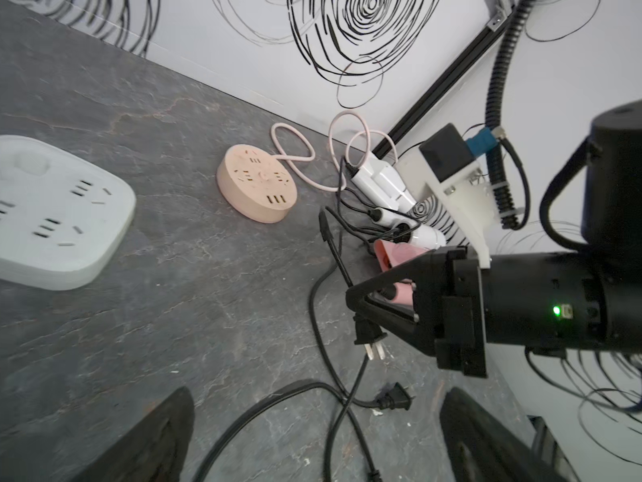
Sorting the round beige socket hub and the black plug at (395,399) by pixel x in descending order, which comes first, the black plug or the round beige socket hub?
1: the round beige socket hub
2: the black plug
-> 2: the black plug
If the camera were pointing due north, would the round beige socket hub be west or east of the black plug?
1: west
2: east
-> 1: west
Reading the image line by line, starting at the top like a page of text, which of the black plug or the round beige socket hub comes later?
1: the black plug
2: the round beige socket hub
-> 1: the black plug
